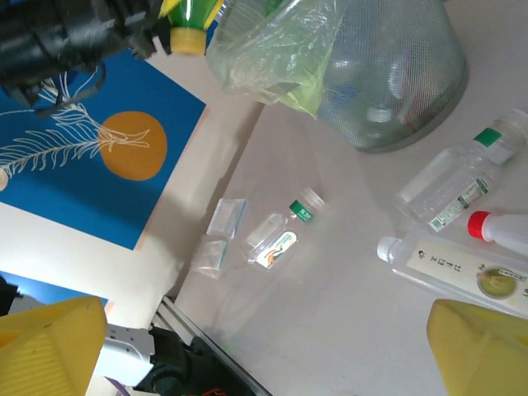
Q: How far ahead, along the approach direction, is the cream-labelled bottle at (484,278) from the gripper fingers? Reply in plain English.
A: 15.7 centimetres along the approach axis.
Q: What's the offset between my fingertips and the green-tagged bottle at (191,16), per axis of my own frame? Reply in plain English.
A: Move 7.1 centimetres left, 8.9 centimetres up and 27.9 centimetres forward.
Q: Is the target, the cream-labelled bottle at (484,278), left or right of where the fingers are? Reply in plain English.
A: Right.
